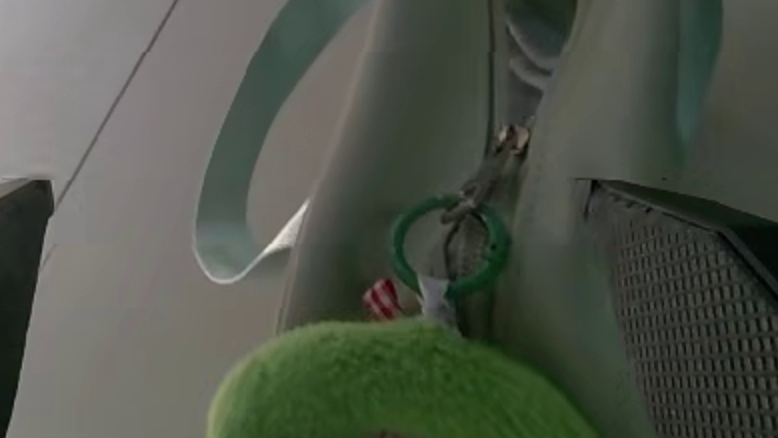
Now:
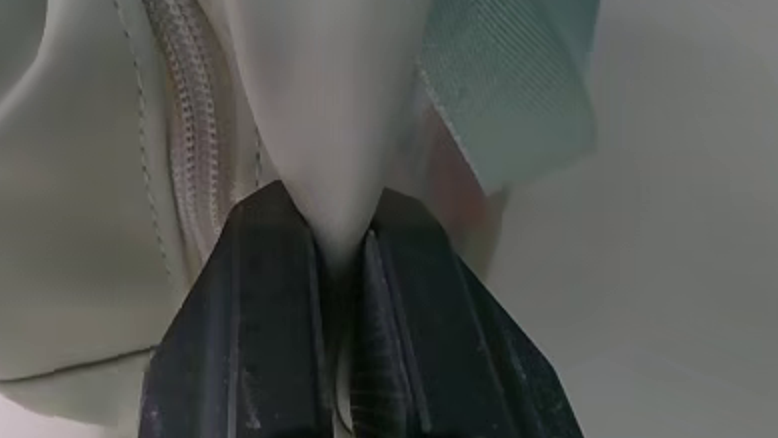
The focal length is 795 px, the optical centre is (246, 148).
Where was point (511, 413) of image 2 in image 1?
on the gripper
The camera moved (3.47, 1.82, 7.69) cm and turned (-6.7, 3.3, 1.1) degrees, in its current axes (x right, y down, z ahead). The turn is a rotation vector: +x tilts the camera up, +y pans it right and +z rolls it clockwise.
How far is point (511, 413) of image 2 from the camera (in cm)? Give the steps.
Match in image 1: it moves with the camera, so can't triangulate
Depth by eye ~ 6.3 cm
